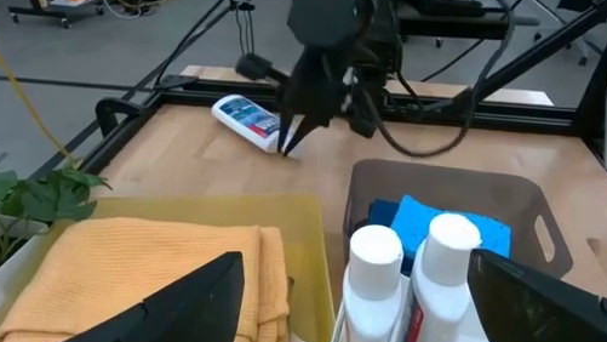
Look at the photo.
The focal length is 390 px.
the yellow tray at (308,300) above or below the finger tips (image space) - below
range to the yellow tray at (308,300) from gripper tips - 27.4 centimeters
